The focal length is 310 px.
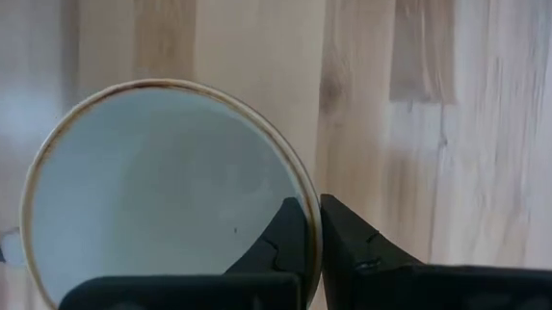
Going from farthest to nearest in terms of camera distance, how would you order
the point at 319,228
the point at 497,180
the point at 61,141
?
the point at 497,180, the point at 61,141, the point at 319,228

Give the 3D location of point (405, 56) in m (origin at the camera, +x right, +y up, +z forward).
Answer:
(0.082, 0.062, 0.198)

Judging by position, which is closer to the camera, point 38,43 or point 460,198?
point 460,198

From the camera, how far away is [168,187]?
12.2cm

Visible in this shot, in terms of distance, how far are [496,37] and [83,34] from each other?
28.1cm

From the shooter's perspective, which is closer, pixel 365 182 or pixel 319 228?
pixel 319 228

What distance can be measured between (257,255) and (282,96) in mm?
157

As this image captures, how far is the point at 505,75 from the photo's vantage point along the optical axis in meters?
0.189

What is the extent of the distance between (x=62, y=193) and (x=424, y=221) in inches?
7.73

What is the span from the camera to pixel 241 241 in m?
0.121

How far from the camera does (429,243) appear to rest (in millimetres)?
200

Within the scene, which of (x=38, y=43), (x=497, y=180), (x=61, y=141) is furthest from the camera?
(x=38, y=43)

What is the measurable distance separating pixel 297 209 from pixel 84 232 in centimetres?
8.6

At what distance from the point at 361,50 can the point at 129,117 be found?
0.150 metres

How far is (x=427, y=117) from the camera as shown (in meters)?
0.197

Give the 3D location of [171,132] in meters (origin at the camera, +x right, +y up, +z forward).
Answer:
(-0.038, 0.008, 0.115)

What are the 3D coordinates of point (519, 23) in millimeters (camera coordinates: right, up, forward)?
(146, 79, 187)

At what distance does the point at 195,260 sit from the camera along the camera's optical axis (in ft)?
0.405

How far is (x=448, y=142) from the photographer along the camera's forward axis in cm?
19.6

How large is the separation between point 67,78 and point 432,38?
0.847 ft

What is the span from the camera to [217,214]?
0.122 metres

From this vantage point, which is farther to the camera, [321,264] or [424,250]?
[424,250]

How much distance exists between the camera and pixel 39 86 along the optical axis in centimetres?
23.8
